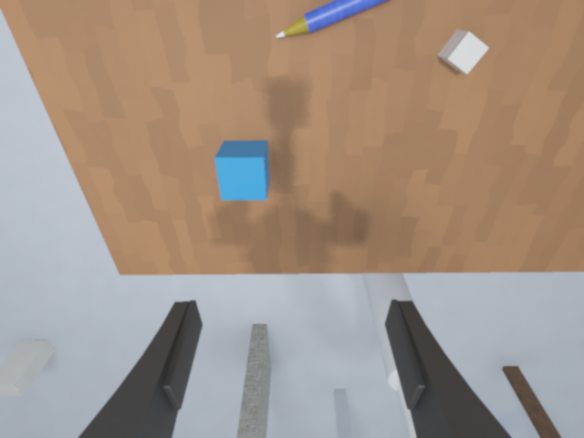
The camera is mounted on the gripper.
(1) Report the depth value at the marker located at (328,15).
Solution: 25.4cm, roughly.
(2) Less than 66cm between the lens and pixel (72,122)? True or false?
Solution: true
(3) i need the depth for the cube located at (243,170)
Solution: Its depth is about 29.7cm.
